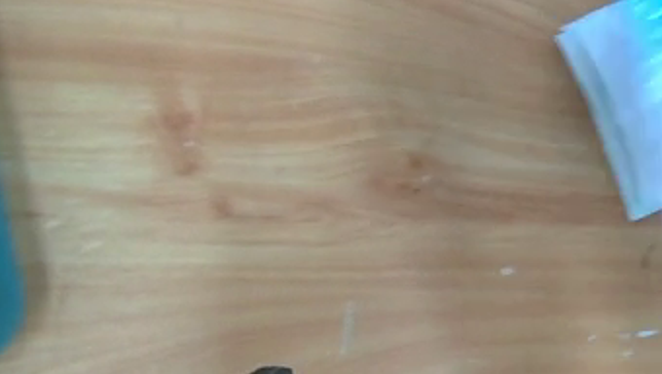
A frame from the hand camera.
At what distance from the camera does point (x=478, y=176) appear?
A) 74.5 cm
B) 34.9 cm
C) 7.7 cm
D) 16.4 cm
B
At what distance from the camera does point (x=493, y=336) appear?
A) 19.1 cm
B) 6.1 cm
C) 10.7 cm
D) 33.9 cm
D
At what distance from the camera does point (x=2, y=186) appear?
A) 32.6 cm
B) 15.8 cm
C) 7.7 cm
A
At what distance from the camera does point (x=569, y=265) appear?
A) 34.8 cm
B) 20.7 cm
A
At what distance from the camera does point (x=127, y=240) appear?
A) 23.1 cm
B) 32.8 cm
B
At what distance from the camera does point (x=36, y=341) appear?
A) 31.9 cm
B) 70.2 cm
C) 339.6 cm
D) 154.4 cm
A
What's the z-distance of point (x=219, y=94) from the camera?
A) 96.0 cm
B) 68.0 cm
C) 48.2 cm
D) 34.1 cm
D
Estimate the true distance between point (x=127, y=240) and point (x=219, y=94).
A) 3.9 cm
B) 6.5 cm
B
